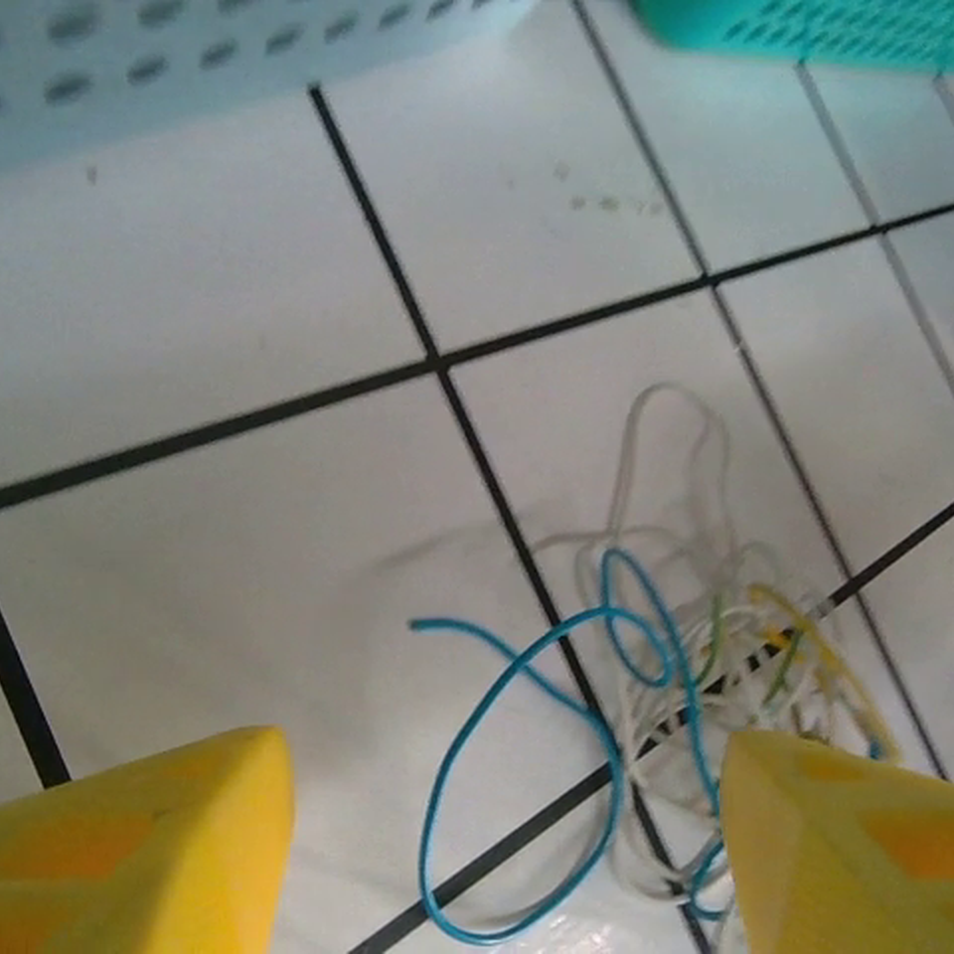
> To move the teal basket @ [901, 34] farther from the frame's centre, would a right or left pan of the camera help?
left
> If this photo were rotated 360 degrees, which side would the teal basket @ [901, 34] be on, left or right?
right
